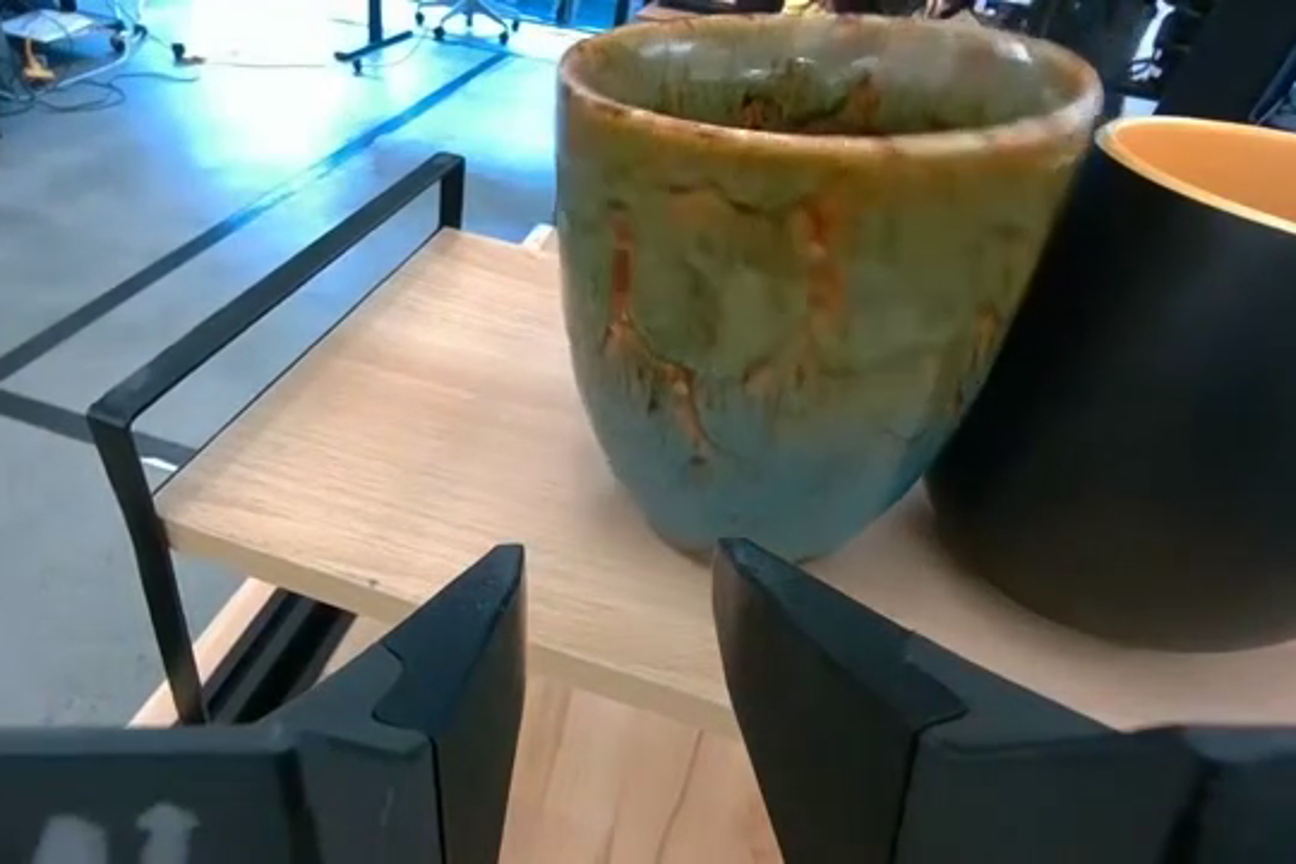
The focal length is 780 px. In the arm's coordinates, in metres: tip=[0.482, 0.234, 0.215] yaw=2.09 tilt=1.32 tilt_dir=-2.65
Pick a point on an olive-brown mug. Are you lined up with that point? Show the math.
Olive-brown mug: pixel (826, 267)
Going straight down, the gripper lands at: (570, 811)
Offset right in the image ~ 0.032 m
Offset up in the image ~ 0.037 m
Image right, in the arm's axes = (cos(yaw), sin(yaw)) = (cos(2.09), sin(2.09)) = (-0.496, 0.868)
Image up, in the arm's axes = (-sin(yaw), cos(yaw)) = (-0.868, -0.496)
Move = offset right * image right + offset up * image up = 0.032 * (-0.496, 0.868) + 0.037 * (-0.868, -0.496) = (-0.048, 0.009) m
Goal = tip + move = (0.482, 0.234) + (-0.048, 0.009) = (0.434, 0.243) m
Distance to move = sqrt((-0.048)**2 + 0.009**2) = 0.049 m
Lined up (within 0.02 m)? 0.049 >= 0.02, so no
